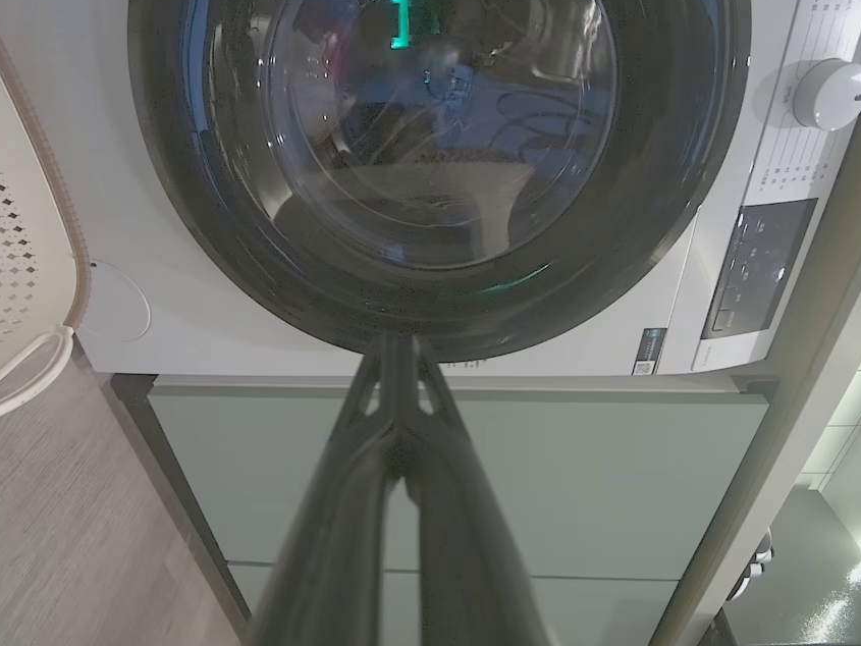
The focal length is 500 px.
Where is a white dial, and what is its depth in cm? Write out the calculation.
Location: (828, 92)
Endpoints: (820, 129), (840, 58)
Size in pixels = sqrt((840 - 820)^2 + (129 - 58)^2) = 74 px
Physical size: about 5.7 cm
Distance from the camera = focal length * physical size / size in pixels = 500 * 5.7 / 74 = 38.5 cm
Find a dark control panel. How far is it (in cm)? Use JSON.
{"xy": [756, 268], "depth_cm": 50.1}
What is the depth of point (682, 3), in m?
0.360
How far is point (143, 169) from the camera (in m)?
0.478
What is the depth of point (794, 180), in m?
0.452
